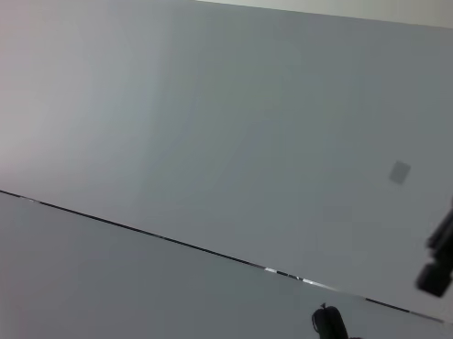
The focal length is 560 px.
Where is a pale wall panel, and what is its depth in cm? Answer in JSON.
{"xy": [215, 137], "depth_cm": 86.7}
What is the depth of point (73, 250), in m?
0.88
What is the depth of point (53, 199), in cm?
100.7
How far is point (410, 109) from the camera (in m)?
0.76
